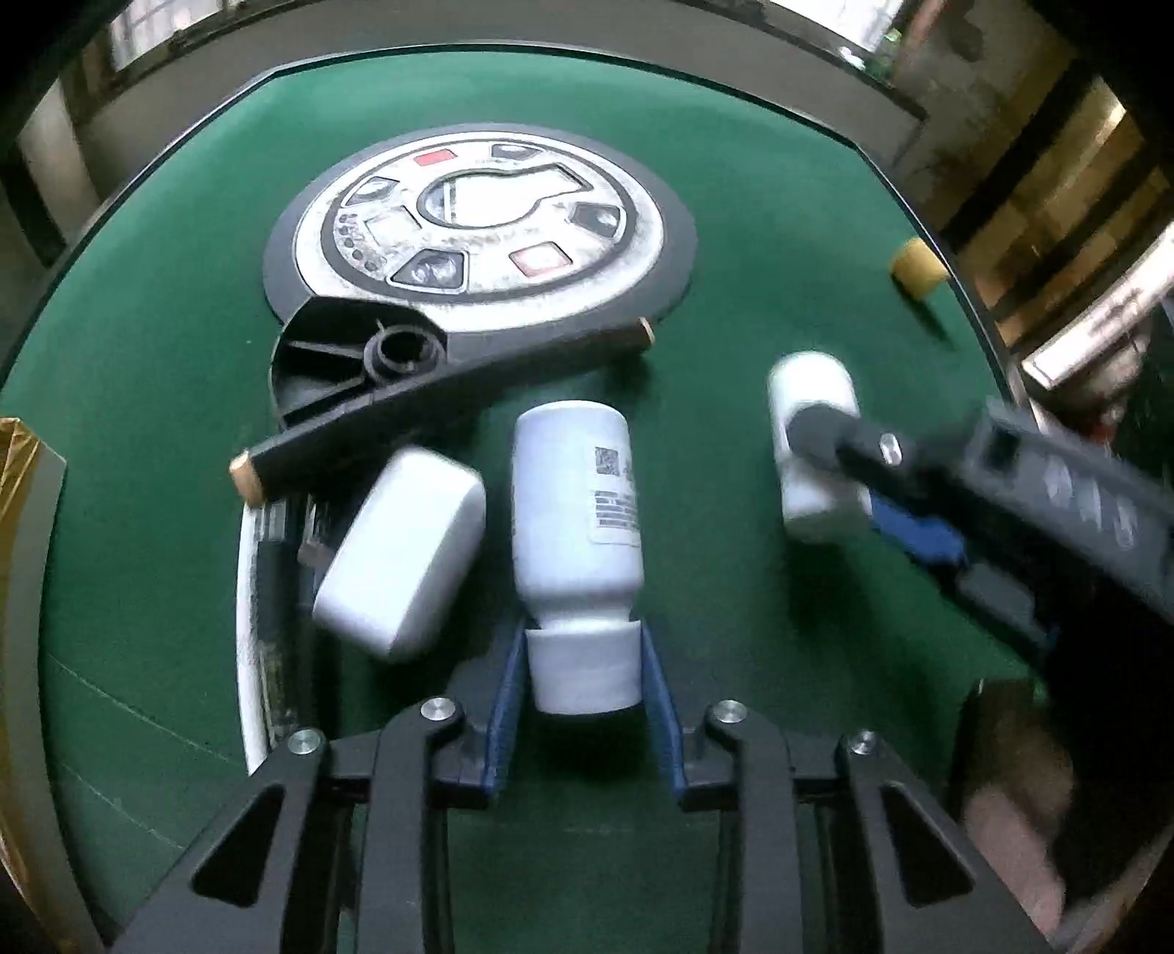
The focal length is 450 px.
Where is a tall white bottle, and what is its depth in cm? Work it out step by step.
Position in the image: (577, 500)
Edges: (565, 400), (589, 717)
Apparent span = √((589 - 565)² + (717 - 400)²) = 318 px
Actual span ≈ 7.8 cm
Distance from the camera = focal length × actual span / apparent span = 450 × 7.8 / 318 = 11.0 cm
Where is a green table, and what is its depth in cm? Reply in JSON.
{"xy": [734, 573], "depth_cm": 14.7}
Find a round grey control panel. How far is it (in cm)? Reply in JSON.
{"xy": [478, 221], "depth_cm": 18.3}
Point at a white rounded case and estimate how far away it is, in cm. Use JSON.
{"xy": [400, 551], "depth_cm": 9.2}
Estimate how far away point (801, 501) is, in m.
0.122
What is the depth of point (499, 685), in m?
0.087
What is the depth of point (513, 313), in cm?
16.6
